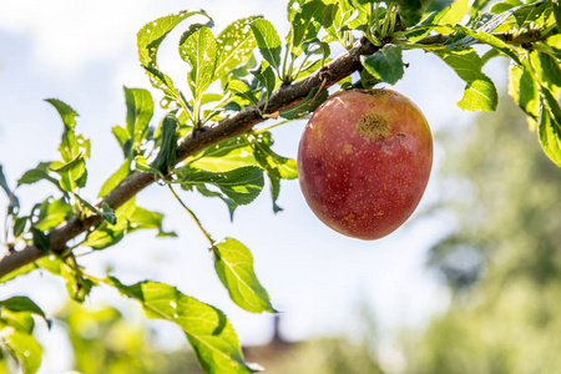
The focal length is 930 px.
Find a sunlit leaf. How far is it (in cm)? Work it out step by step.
Position in the image: (226, 181)
Opposite edges: (177, 176), (263, 185)
Apparent size = sqrt((263 - 177)^2 + (185 - 176)^2) = 86 px
Physical size ≈ 3.0 cm
Depth = focal length * physical size / apparent size = 930 * 3.0 / 86 = 32.4 cm
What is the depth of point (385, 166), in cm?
31.4
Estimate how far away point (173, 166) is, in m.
0.323
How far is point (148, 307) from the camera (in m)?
0.351
